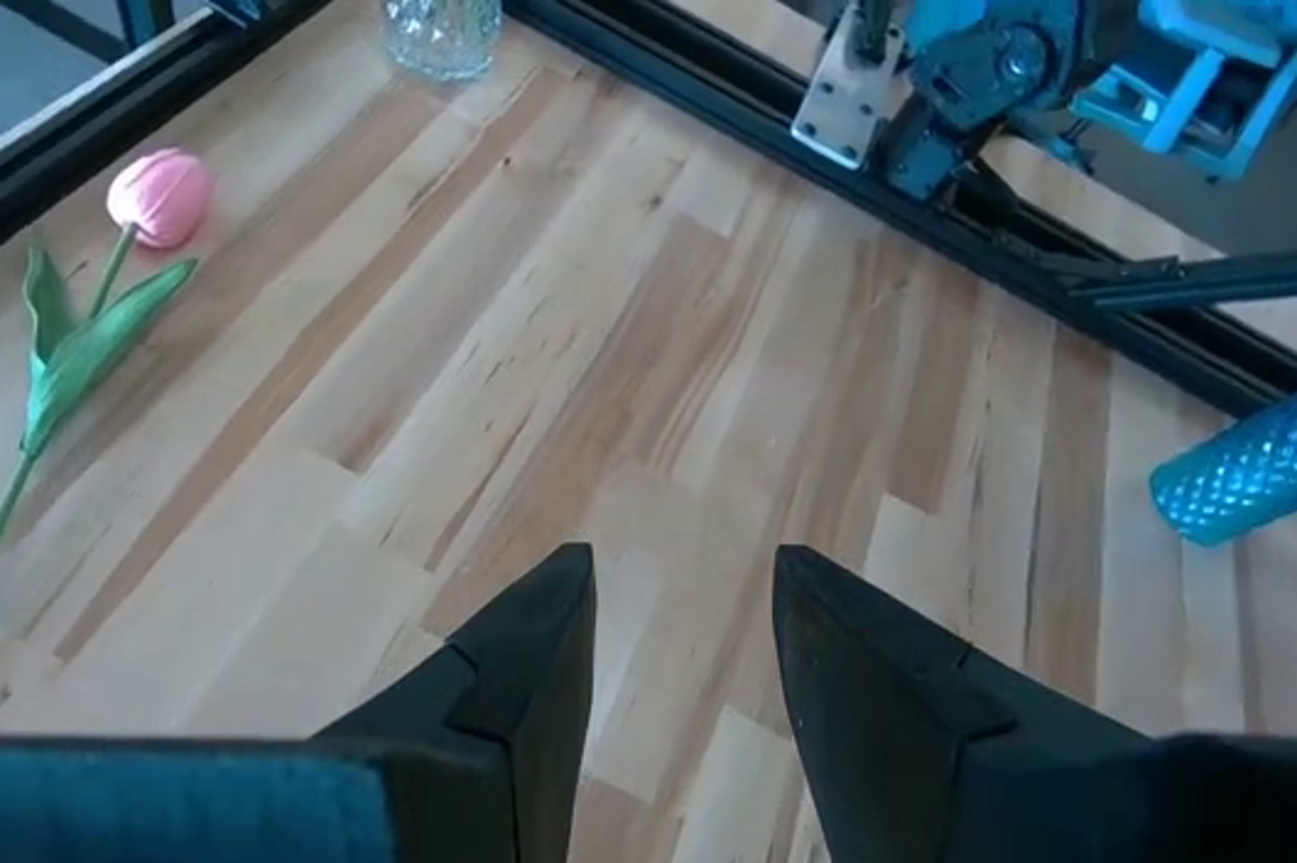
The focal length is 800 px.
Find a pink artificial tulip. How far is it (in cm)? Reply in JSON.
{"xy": [160, 192], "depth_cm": 34.1}
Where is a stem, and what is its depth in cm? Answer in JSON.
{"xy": [30, 457], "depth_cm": 29.1}
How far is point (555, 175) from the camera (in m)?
0.456
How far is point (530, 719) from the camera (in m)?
0.062
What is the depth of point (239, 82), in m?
0.419
